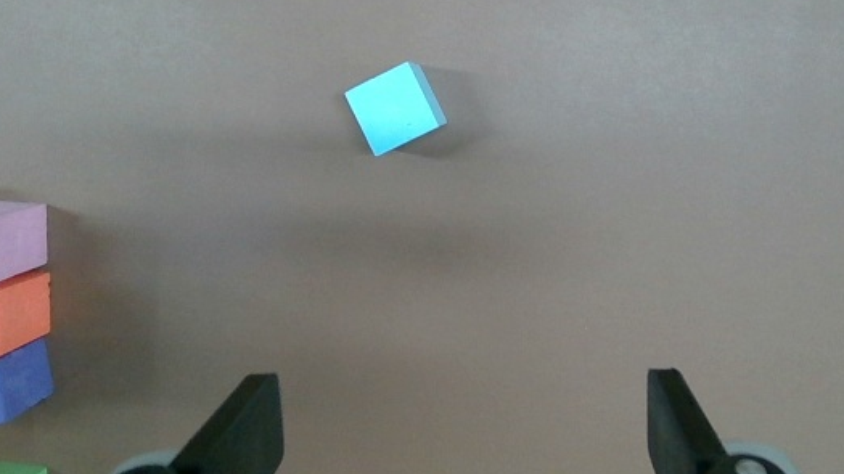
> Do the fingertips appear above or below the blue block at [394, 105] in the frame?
below
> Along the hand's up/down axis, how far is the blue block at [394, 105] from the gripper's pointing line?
up: 5.7 cm
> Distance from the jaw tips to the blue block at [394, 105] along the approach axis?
35.2 cm
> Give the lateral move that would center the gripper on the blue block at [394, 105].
left: 7.7 cm
